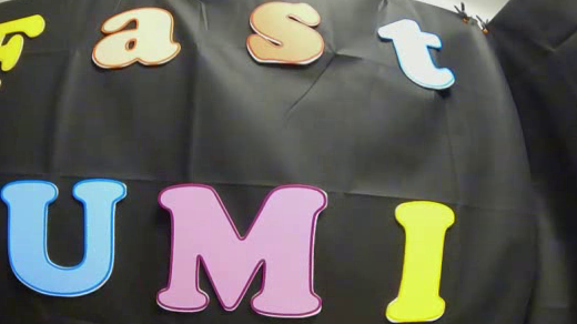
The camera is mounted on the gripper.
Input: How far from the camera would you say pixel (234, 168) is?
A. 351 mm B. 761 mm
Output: B
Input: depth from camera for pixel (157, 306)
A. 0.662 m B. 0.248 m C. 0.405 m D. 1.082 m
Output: A
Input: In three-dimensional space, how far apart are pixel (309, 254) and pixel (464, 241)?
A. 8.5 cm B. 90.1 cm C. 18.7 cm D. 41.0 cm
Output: D
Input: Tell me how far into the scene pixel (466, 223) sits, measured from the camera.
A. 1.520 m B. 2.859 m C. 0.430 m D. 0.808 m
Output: D
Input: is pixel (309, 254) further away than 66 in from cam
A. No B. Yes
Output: A
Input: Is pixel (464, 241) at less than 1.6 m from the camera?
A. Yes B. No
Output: A
